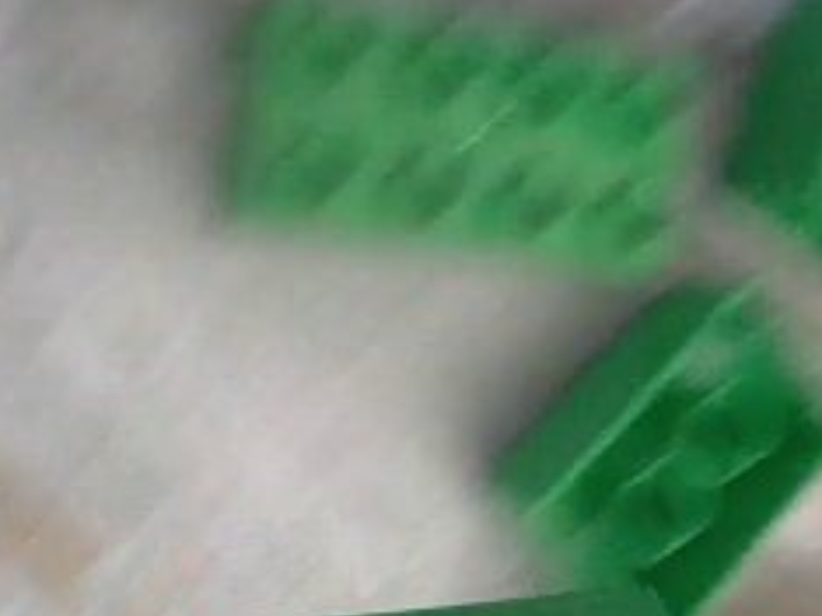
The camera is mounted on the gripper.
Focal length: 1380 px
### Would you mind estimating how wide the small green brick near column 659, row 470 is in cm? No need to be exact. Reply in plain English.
For the small green brick near column 659, row 470, the width is 5 centimeters.

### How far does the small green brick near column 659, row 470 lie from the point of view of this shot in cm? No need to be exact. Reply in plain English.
The distance from the camera to the small green brick near column 659, row 470 comes out to 20 centimeters.

